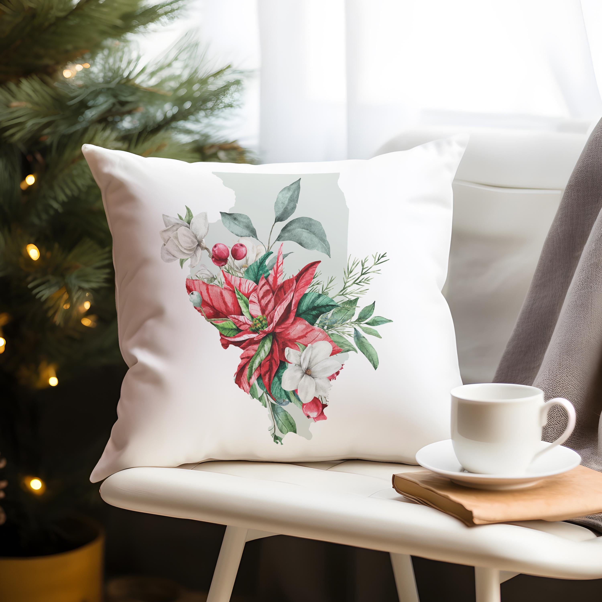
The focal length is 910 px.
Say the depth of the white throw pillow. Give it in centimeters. 100.8 cm
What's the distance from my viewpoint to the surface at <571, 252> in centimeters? 119.7 cm
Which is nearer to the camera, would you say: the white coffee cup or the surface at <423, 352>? the white coffee cup
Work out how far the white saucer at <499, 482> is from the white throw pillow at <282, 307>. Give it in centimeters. 30.8 cm
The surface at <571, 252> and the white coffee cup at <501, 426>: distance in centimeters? 43.4 cm
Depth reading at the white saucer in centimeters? 84.1 cm
